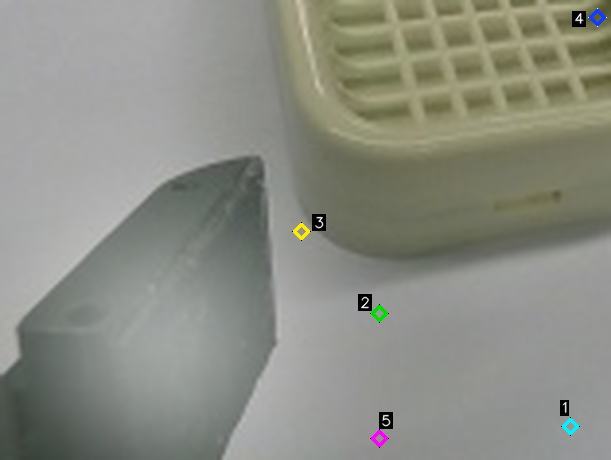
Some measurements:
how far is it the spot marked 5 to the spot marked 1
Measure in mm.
35
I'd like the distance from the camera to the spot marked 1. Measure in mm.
152
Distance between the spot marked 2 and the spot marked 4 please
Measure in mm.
85
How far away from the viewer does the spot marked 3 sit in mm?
178
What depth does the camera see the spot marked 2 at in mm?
167
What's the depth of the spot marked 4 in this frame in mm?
183
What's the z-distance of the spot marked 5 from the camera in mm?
155
